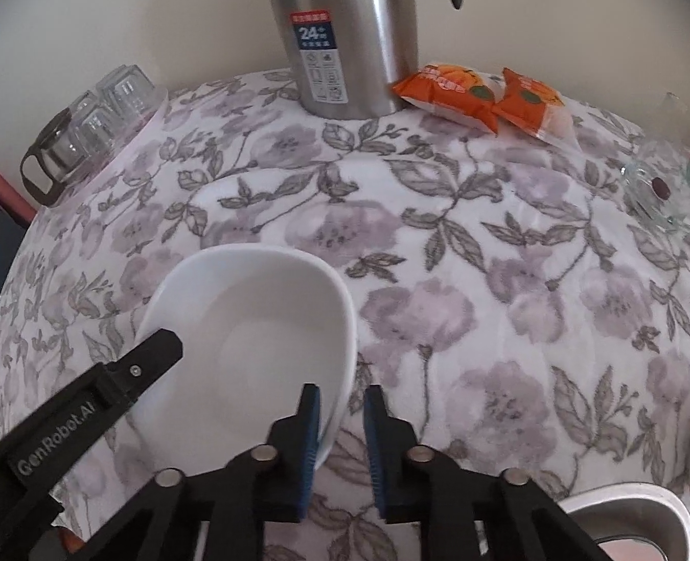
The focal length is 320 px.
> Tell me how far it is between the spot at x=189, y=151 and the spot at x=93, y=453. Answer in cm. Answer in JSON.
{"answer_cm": 32}
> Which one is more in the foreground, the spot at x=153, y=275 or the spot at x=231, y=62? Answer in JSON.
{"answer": "spot at x=153, y=275"}
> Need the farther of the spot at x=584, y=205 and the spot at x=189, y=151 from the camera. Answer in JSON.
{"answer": "spot at x=189, y=151"}
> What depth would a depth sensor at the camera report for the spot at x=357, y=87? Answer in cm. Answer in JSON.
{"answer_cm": 24}
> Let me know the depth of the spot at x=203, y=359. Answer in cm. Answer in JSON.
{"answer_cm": 16}
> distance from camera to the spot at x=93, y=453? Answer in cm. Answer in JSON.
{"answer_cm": 16}
